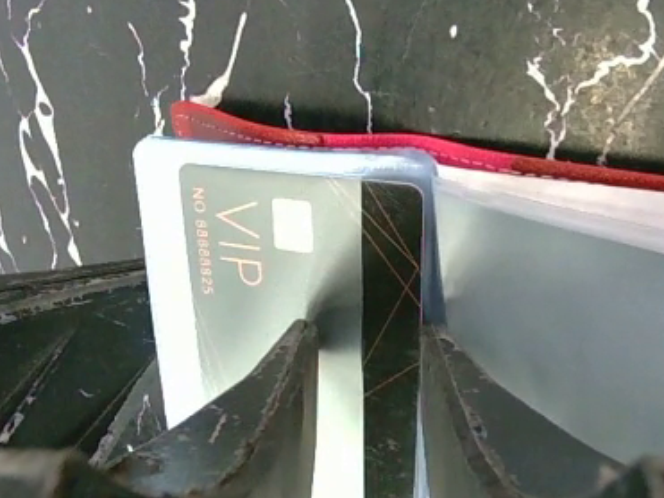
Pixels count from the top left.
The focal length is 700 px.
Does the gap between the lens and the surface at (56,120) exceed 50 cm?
no
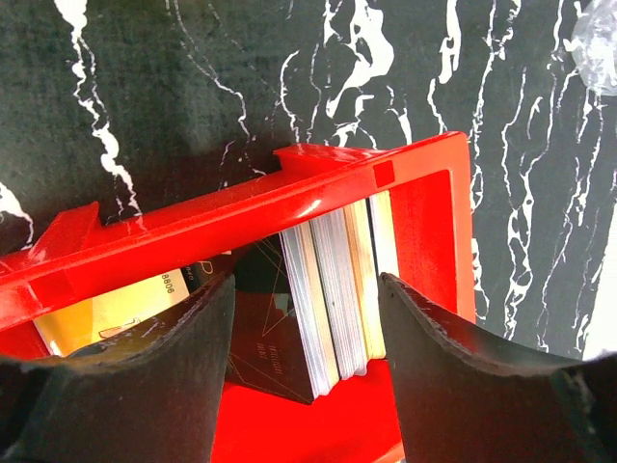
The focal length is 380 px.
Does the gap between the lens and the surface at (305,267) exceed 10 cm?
yes
